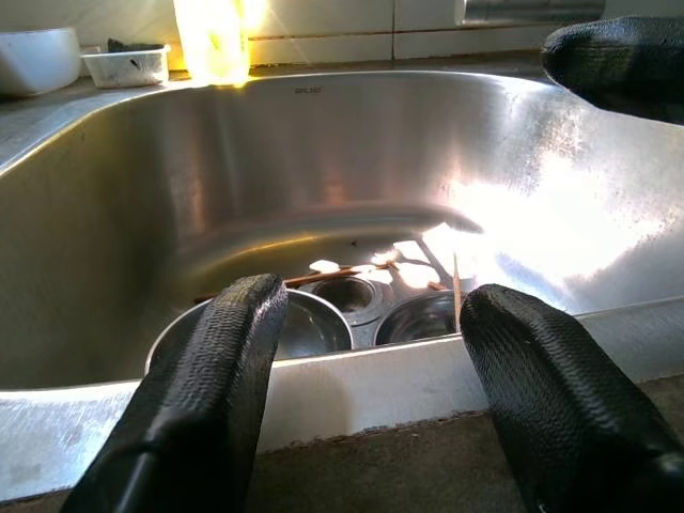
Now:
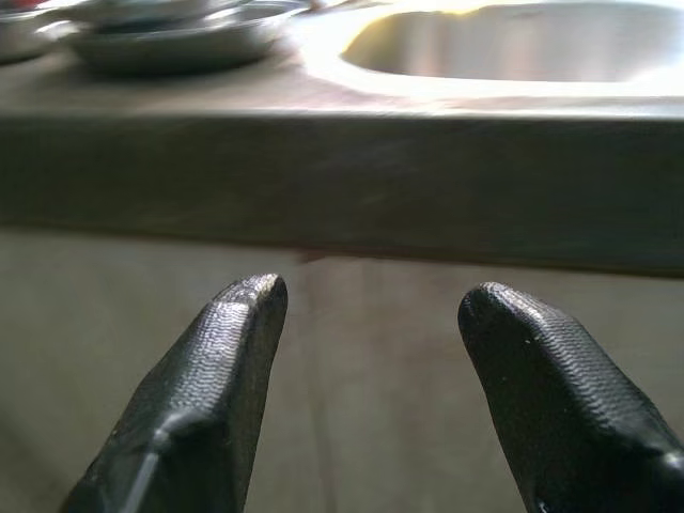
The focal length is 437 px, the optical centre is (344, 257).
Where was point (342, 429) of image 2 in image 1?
out of view
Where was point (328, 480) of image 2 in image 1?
out of view
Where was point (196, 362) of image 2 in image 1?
on the gripper
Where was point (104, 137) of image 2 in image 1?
out of view
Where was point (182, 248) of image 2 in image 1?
out of view
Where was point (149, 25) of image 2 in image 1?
out of view
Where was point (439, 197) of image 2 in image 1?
out of view
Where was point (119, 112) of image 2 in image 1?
out of view
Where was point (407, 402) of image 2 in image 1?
out of view
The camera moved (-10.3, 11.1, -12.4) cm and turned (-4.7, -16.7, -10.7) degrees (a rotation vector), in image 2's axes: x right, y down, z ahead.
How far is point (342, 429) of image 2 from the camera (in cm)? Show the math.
In image 1: out of view, so can't triangulate
Depth ≈ 40.6 cm
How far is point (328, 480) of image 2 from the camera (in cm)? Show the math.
In image 1: out of view, so can't triangulate
Depth ≈ 47.4 cm
